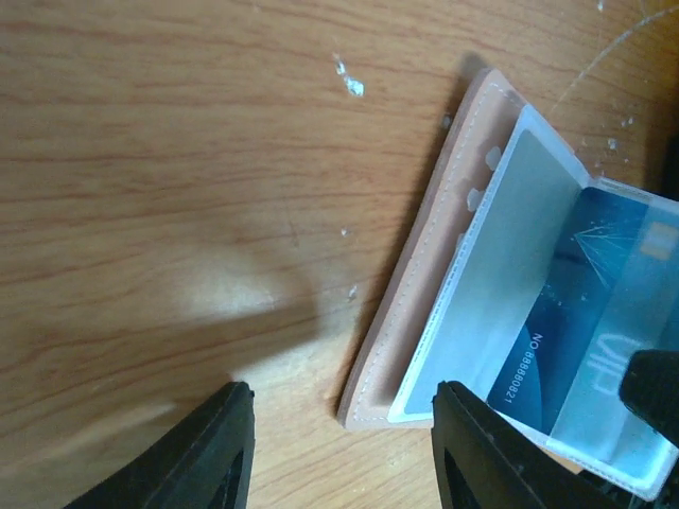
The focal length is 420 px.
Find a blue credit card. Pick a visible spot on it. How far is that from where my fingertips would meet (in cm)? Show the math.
Where the fingertips would meet: pixel (342, 407), depth ≈ 9.5 cm
Blue credit card: pixel (599, 232), depth ≈ 14.3 cm
Forward = object depth − fingertip depth = 14.3 − 9.5 = 4.8 cm
Right of the fingertips ≈ 9.0 cm
Down from the fingertips ≈ -4.3 cm
Total distance = √(forward² + right² + down²) = √(4.8² + 9.0² + (-4.3)²) = 11.1 cm
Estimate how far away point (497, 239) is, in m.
0.120
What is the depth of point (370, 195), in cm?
10.3
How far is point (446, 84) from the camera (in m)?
0.108
